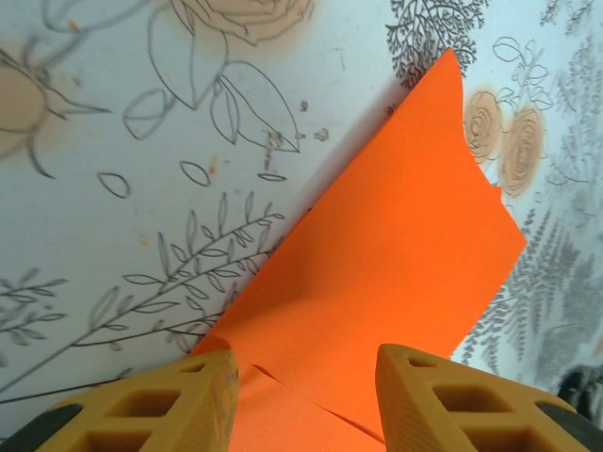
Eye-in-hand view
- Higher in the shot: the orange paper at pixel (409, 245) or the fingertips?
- the orange paper at pixel (409, 245)
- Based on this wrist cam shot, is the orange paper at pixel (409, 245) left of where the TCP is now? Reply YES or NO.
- NO
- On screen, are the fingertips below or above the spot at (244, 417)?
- above
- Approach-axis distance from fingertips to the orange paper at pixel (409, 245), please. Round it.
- 0.04 meters
